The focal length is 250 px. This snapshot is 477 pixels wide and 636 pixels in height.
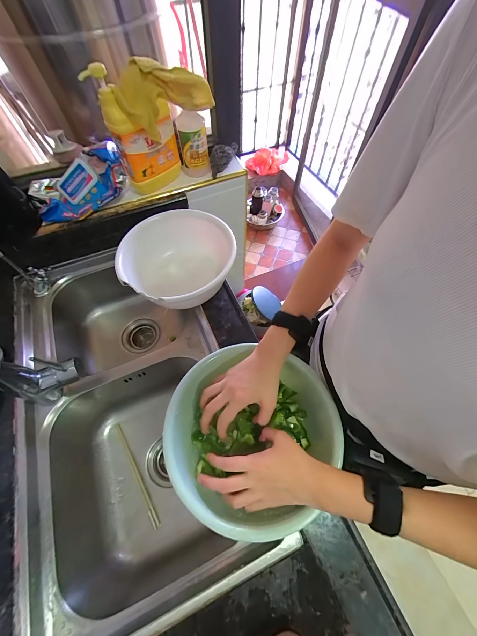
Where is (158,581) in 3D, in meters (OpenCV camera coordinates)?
(-0.137, 0.450, 0.420)

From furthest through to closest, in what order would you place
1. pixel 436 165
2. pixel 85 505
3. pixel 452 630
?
pixel 452 630
pixel 85 505
pixel 436 165

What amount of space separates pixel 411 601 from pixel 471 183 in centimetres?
132.4

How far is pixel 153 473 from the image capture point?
570 millimetres

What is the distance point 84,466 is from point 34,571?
0.188 metres

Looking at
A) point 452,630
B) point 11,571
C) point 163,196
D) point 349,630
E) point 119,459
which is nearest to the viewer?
point 349,630

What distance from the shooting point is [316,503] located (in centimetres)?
29.7

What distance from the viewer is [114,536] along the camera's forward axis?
493mm

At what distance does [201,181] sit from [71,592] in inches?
34.96

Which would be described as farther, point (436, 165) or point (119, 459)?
point (119, 459)

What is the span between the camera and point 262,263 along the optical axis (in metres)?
1.728

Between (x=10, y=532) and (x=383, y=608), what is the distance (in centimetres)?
54.6

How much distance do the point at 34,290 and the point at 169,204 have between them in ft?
1.338

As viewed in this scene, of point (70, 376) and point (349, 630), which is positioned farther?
point (70, 376)

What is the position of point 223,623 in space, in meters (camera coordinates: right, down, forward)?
(-0.019, 0.401, 0.323)

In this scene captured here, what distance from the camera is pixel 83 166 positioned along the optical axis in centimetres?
63.0

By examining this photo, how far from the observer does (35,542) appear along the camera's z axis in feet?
1.249

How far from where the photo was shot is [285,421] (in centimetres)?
42.1

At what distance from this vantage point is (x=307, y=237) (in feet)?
5.990

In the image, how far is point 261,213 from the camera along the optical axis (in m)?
1.839

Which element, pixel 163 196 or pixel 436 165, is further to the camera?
pixel 163 196

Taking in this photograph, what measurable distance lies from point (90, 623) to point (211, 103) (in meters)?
0.971

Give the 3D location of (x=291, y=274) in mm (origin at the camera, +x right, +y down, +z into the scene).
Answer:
(373, -309, 1735)
